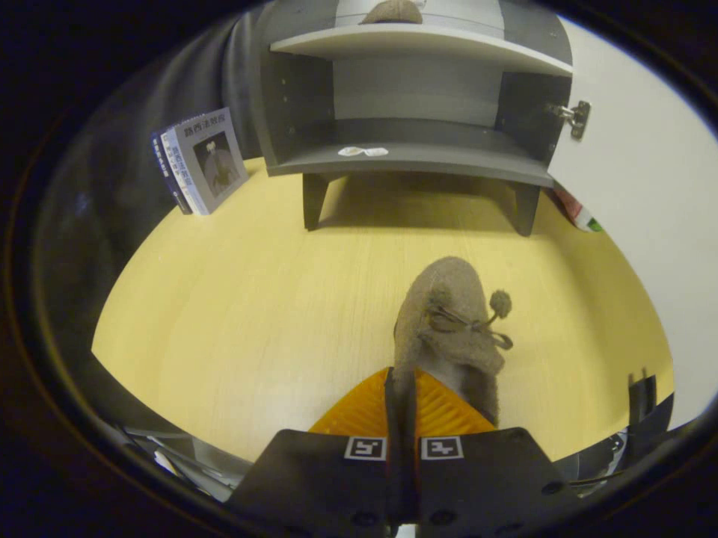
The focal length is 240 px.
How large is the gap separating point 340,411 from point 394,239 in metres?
0.26

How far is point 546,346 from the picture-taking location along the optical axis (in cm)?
19.1

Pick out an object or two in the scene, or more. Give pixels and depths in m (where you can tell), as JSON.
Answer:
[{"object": "brown felt shoe", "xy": [452, 329]}, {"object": "table", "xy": [232, 299], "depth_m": 0.284}]

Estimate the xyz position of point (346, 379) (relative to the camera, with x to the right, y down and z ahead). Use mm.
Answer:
(-15, 116, 204)

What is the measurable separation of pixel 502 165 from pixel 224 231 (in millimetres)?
441

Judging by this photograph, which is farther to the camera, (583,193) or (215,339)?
(215,339)

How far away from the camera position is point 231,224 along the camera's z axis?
1.308 feet

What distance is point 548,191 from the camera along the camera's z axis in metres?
0.40

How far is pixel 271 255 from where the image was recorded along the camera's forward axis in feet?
1.07

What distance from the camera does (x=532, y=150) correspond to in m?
0.27

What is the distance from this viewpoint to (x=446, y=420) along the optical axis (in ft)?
0.27

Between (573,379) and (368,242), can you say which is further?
(368,242)

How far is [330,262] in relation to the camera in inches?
12.03

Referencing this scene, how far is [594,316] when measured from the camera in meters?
0.20

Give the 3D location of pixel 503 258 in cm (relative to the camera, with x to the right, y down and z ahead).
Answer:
(18.8, -1.8, 28.1)

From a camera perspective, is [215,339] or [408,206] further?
[408,206]

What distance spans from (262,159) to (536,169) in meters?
0.69

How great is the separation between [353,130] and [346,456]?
1.405 ft
